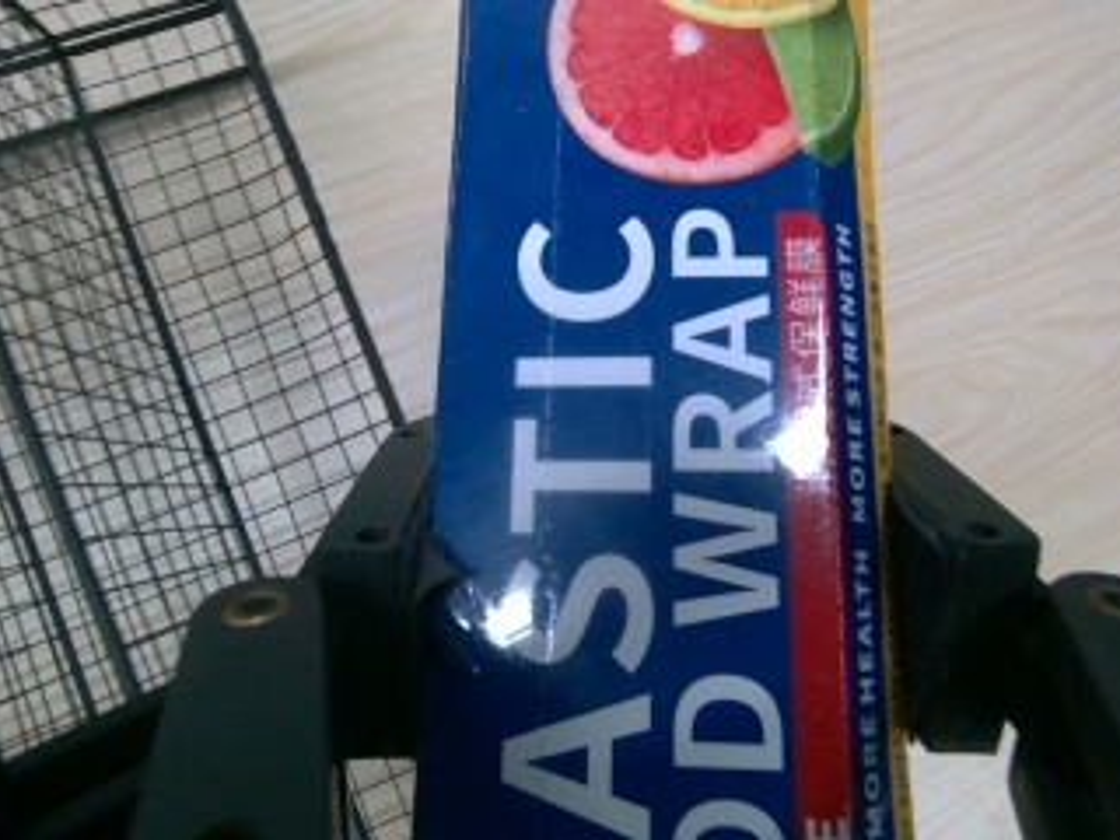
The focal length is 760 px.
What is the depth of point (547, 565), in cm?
7.8
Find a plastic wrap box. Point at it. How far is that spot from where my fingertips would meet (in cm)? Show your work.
Where the fingertips would meet: pixel (639, 463), depth ≈ 11.2 cm
Plastic wrap box: pixel (659, 456), depth ≈ 7.9 cm
Ahead = object depth − fingertip depth = 7.9 − 11.2 = -3.3 cm
Right of the fingertips ≈ -0.1 cm
Down from the fingertips ≈ -0.3 cm
Distance = √(ahead² + right² + down²) = √((-3.3)² + (-0.1)² + (-0.3)²) = 3.3 cm
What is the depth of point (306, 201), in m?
0.201
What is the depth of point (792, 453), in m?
0.078
